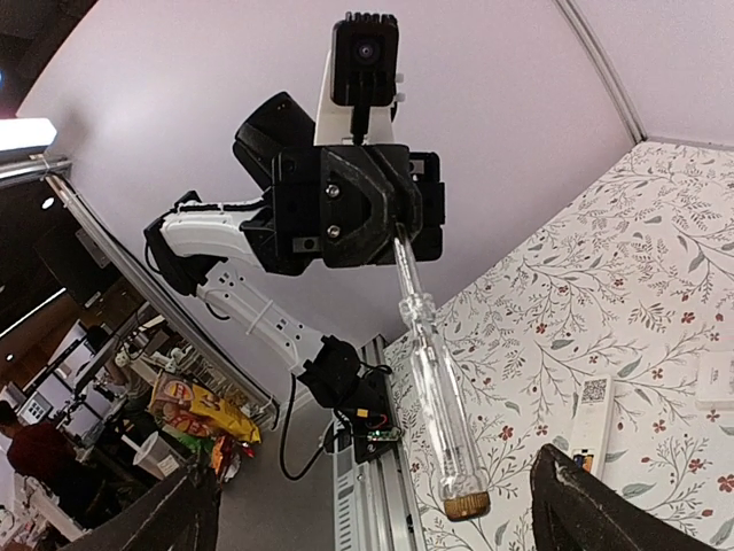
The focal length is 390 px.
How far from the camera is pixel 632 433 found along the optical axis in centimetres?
29.5

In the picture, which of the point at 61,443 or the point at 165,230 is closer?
the point at 165,230

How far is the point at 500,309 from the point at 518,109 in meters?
0.39

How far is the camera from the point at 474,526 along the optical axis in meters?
0.34

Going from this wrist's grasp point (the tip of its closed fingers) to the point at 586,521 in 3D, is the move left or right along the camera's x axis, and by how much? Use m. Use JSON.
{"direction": "right", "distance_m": 0.044}

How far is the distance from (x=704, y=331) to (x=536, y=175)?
48.6 centimetres

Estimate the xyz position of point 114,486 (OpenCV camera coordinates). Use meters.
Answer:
(-1.919, 1.598, 2.219)

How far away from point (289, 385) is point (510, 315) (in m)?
0.51

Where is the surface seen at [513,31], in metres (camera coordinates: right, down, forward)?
(0.279, -0.466, 0.622)

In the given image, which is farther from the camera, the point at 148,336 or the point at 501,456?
the point at 148,336

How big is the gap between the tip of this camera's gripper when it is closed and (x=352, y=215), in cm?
13.6

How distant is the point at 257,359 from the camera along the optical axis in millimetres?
807

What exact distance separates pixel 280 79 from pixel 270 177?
43.6 cm

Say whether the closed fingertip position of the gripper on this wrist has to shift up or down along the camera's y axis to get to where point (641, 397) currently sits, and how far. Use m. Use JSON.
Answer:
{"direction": "down", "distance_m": 0.072}

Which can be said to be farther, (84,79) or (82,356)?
(82,356)

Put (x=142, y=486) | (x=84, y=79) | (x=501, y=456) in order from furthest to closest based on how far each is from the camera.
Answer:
(x=142, y=486) → (x=84, y=79) → (x=501, y=456)

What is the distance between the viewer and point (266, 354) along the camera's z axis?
0.80 m

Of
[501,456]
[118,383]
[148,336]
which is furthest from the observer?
[118,383]

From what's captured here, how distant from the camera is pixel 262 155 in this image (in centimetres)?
27.9

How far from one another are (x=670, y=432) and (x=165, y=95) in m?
0.88

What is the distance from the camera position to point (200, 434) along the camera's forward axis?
79.8 cm

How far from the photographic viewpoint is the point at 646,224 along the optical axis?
48.6cm

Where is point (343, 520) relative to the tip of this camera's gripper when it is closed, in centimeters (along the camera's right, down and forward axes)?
(-3.5, 27.6, 35.8)

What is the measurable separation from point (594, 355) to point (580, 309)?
8.9 cm

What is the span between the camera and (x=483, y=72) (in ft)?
2.12

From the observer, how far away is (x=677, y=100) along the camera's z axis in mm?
515

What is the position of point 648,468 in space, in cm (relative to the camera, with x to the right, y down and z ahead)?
(24.8, 17.3, 25.6)
